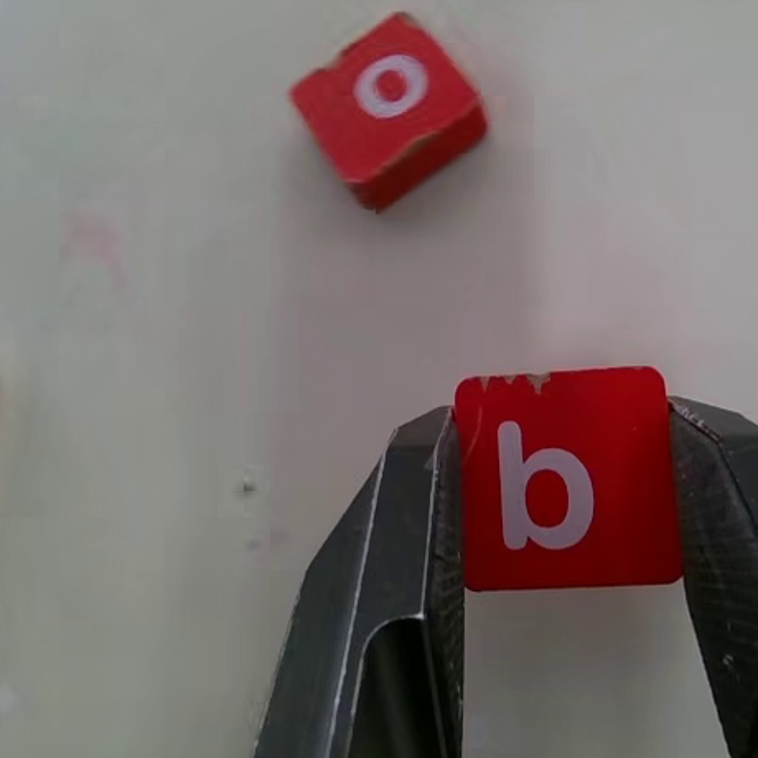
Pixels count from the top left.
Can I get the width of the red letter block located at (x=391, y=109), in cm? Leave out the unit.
2.9
